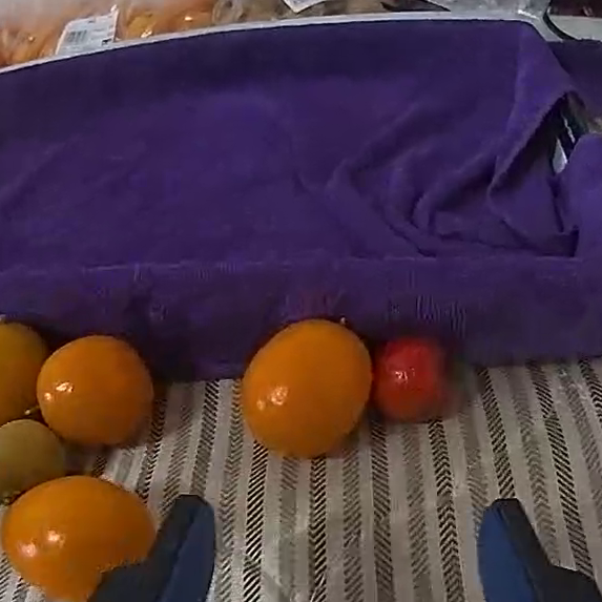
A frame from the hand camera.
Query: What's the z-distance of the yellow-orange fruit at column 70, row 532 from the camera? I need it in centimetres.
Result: 13.0 centimetres
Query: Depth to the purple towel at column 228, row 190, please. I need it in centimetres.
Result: 25.4 centimetres
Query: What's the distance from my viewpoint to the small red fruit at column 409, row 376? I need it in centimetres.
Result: 16.4 centimetres
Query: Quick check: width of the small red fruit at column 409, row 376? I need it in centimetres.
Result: 2.0 centimetres
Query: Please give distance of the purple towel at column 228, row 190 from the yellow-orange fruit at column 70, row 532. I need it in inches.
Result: 6.4 inches
